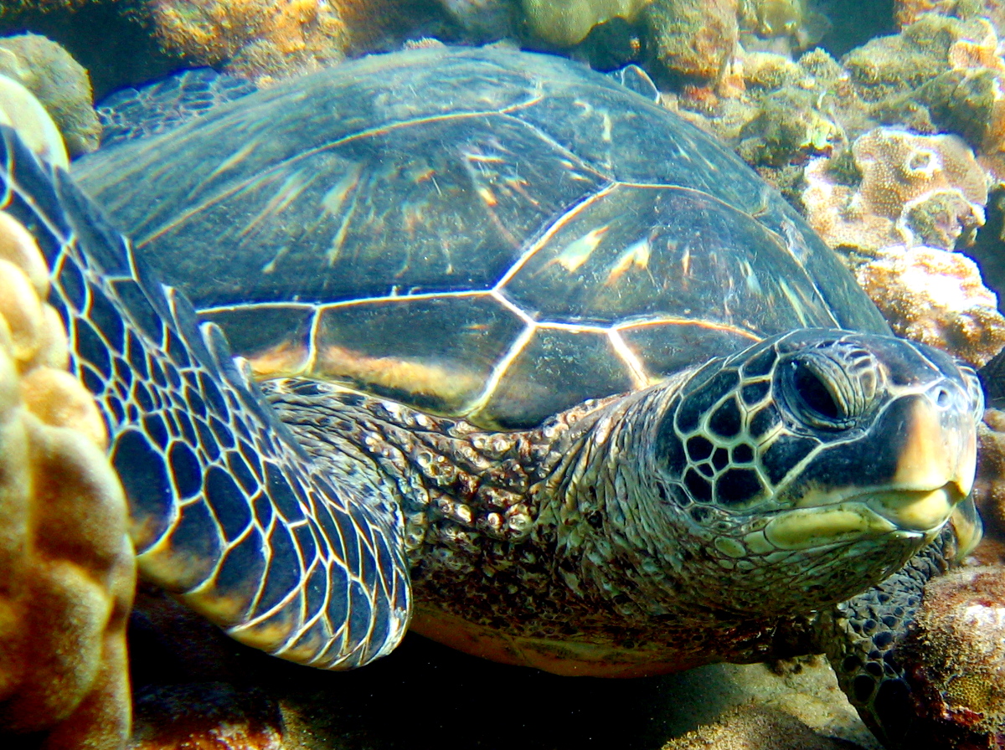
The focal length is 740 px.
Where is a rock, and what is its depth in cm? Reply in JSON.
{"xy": [896, 192], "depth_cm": 72.1}
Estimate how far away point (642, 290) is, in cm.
33.9
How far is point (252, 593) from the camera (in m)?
0.199
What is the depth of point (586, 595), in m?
0.311
